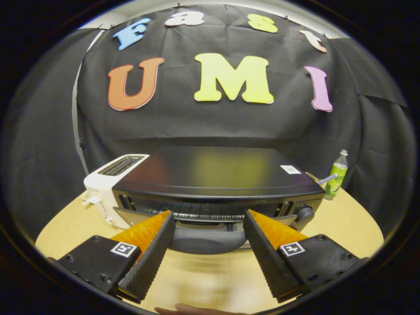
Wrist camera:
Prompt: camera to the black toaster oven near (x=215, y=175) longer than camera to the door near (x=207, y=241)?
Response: yes

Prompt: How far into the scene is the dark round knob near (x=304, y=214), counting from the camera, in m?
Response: I'd say 0.157 meters.

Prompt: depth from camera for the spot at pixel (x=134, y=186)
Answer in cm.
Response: Roughly 17.4 centimeters.

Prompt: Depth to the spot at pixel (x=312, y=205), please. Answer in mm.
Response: It's roughly 162 millimeters from the lens.

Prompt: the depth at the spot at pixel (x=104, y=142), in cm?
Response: I'd say 57.3 centimeters.

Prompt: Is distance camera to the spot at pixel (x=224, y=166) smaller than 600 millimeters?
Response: yes

